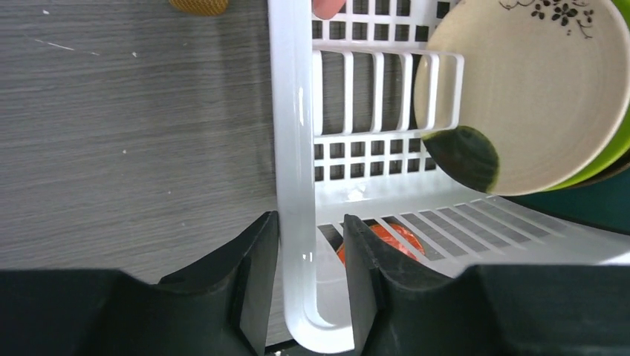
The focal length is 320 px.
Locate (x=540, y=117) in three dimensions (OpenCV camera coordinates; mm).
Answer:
(152, -41, 214)

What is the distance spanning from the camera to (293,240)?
146 millimetres

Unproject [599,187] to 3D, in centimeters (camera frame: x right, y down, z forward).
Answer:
(21.1, 0.6, 23.5)

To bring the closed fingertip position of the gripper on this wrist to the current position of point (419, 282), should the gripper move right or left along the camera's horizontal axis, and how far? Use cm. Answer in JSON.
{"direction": "right", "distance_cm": 2.6}

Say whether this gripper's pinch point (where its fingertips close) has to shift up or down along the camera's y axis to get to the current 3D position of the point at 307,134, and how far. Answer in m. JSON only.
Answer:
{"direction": "up", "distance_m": 0.037}

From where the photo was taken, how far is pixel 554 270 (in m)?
0.04

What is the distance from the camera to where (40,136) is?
0.23 m

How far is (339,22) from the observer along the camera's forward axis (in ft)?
0.85

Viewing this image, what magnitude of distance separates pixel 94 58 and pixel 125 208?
114mm

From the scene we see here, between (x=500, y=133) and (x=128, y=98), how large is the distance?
28.1cm

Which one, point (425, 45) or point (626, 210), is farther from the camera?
point (425, 45)

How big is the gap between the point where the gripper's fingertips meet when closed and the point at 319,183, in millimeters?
143

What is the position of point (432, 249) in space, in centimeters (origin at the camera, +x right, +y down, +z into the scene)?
(9.1, 5.5, 24.8)

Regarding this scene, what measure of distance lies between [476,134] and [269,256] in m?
0.21

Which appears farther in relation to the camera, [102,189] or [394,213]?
[394,213]

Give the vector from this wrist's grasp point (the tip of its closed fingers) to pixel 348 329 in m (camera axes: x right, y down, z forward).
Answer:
(0.021, 0.061, 0.018)

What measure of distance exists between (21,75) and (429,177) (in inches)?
13.50

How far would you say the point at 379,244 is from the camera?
0.10 meters

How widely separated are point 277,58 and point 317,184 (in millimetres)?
175

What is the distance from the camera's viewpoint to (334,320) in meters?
0.17

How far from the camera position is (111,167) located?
0.25m

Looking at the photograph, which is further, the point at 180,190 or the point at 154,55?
the point at 180,190

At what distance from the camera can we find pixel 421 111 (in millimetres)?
285

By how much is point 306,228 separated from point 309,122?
4.8cm

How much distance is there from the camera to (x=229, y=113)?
0.862 feet
